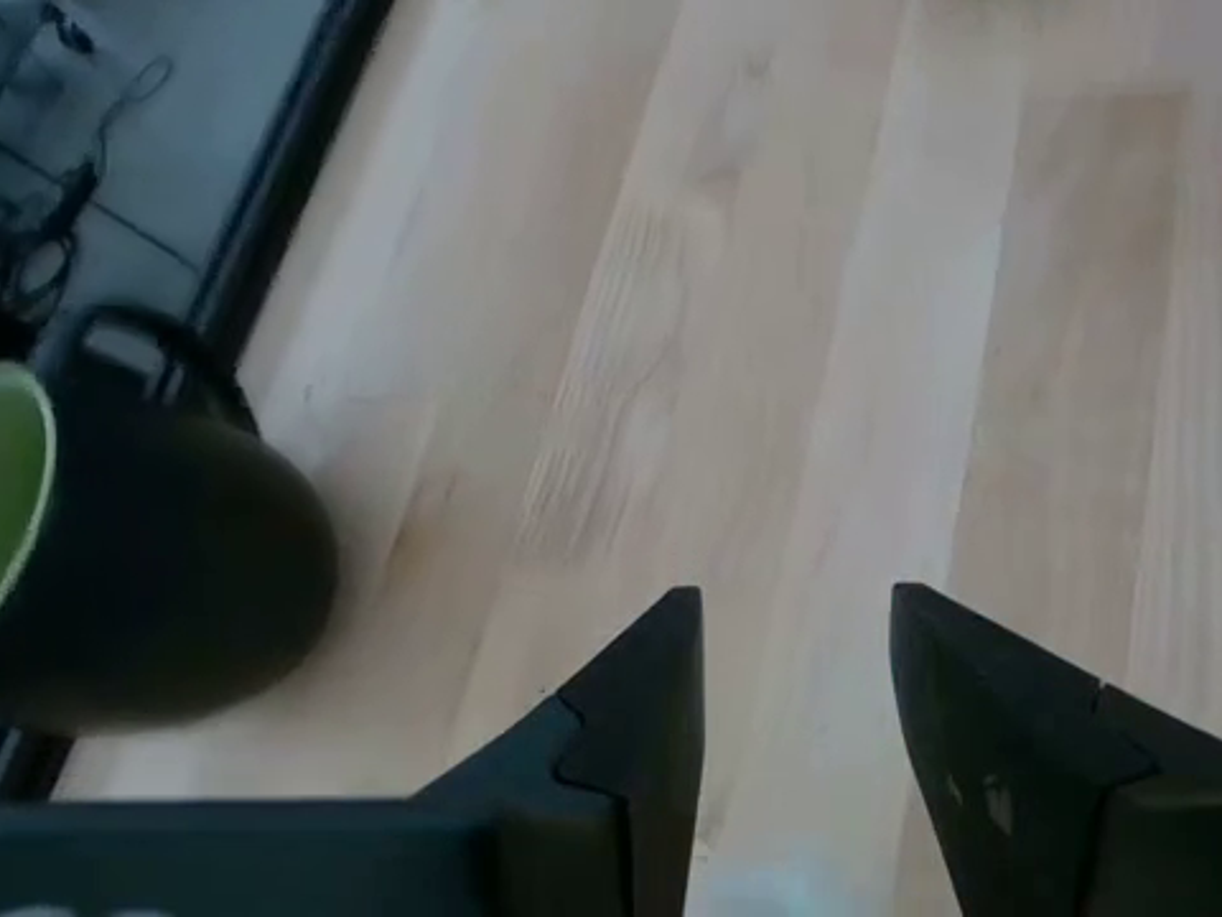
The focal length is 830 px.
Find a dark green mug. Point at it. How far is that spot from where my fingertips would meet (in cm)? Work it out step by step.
Where the fingertips would meet: at (790, 611), depth ≈ 11.0 cm
Dark green mug: at (115, 536), depth ≈ 20.7 cm
Forward = object depth - fingertip depth = 20.7 - 11.0 = 9.7 cm
Right of the fingertips ≈ -16.2 cm
Down from the fingertips ≈ -0.2 cm
Distance = sqrt(forward^2 + right^2 + down^2) = sqrt(9.7^2 + (-16.2)^2 + (-0.2)^2) = 18.9 cm
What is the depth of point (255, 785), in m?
0.275
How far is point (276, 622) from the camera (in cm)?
25.1
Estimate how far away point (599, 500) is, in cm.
27.1
